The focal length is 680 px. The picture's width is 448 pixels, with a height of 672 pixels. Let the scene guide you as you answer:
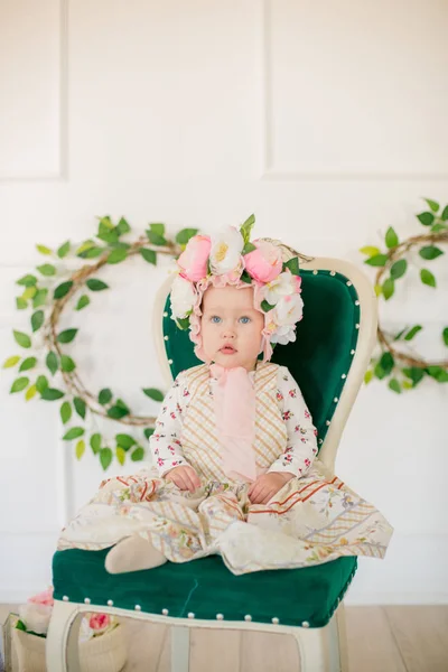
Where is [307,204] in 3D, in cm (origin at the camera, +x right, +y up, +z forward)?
(29, 45, 235)

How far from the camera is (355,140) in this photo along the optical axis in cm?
233

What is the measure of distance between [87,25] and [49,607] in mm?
1869

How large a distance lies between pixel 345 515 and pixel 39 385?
1.36 meters

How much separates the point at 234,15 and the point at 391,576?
2.01 meters

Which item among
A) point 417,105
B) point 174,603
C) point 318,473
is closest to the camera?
point 174,603

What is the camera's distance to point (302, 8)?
7.63 ft

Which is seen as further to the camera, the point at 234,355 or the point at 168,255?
the point at 168,255

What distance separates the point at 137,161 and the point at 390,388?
3.84 ft

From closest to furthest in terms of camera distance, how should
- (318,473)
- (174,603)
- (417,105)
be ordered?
(174,603), (318,473), (417,105)

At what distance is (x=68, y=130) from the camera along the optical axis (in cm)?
237

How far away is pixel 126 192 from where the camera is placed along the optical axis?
2.37m

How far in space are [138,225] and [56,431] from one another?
2.56ft

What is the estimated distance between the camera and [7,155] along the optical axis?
94.0 inches

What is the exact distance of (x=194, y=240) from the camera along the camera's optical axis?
1.61 meters

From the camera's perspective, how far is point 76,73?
237cm

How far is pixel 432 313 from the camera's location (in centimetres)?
234

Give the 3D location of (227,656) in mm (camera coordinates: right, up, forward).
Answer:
(11, -921, 1960)

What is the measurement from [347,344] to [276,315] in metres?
0.19

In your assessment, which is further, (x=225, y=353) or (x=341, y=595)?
(x=225, y=353)

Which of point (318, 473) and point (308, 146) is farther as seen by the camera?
point (308, 146)

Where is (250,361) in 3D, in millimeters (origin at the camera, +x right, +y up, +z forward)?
(63, -61, 1640)

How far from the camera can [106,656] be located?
1.83 meters
